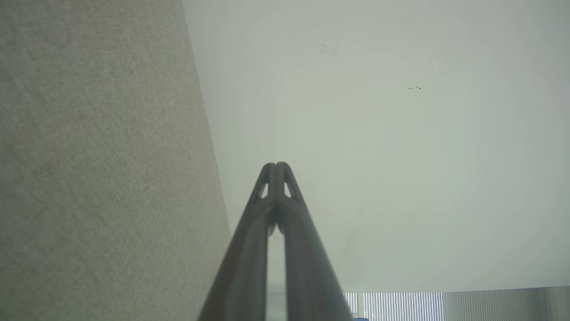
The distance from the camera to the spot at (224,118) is 615 millimeters.
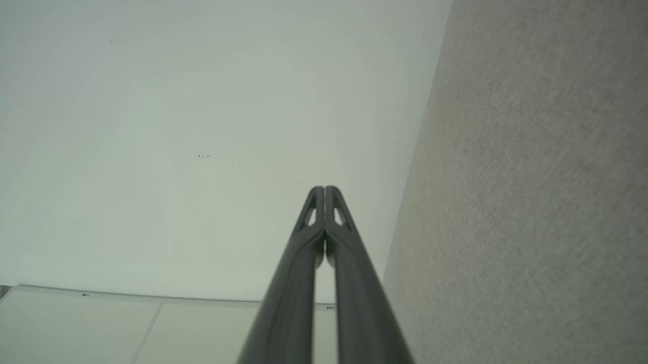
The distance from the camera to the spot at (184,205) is 768 millimeters.
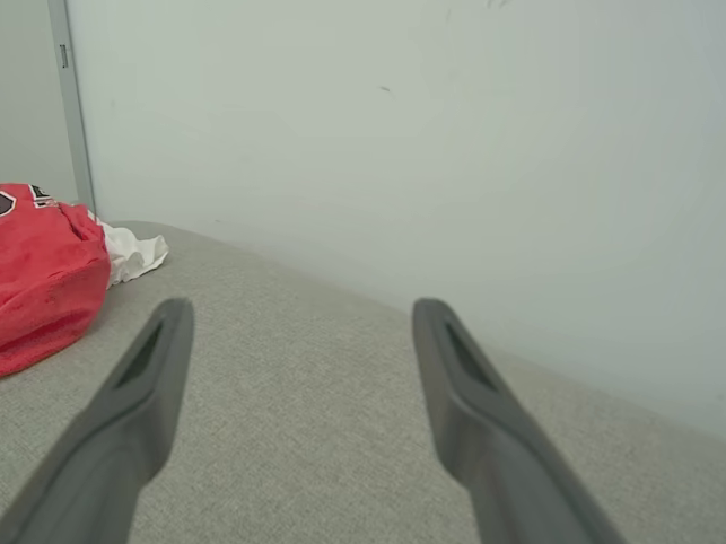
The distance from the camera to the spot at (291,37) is 642 millimeters.
